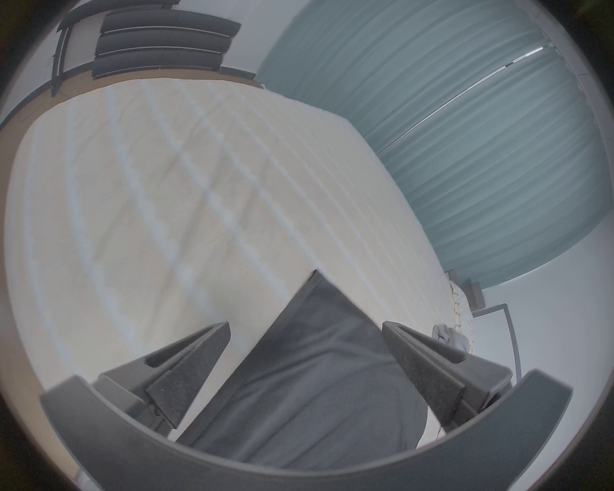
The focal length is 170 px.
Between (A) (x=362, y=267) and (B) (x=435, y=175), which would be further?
(B) (x=435, y=175)

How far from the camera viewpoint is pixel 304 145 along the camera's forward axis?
395mm

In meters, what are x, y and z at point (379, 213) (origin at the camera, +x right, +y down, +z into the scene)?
(0.243, -0.107, 0.523)

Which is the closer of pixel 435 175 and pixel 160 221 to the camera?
pixel 160 221

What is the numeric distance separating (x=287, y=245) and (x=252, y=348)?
0.461 ft

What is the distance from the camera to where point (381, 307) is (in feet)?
1.082

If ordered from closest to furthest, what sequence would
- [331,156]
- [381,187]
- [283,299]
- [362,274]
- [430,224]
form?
[283,299] < [362,274] < [331,156] < [381,187] < [430,224]

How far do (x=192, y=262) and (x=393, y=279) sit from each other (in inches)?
17.56

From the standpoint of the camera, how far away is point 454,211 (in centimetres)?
110.4

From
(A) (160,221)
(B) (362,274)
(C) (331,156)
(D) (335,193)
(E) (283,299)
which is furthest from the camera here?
(C) (331,156)

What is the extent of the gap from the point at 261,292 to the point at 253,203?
12.4 cm

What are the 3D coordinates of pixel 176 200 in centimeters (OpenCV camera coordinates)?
(-15.2, -5.2, 15.9)

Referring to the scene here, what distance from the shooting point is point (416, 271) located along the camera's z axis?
1.871 feet

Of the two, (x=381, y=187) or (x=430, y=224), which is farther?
(x=430, y=224)

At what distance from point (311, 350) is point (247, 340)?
8.1cm

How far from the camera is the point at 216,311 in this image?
14.9 centimetres

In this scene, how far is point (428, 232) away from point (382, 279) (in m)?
1.347

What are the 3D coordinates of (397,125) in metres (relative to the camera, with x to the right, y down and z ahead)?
(0.724, -0.959, 1.043)

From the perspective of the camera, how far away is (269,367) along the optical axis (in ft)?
0.492

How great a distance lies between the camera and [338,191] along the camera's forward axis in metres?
0.397

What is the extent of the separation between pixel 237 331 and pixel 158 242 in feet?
0.407

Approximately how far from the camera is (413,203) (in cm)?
128.2

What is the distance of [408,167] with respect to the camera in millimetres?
1164
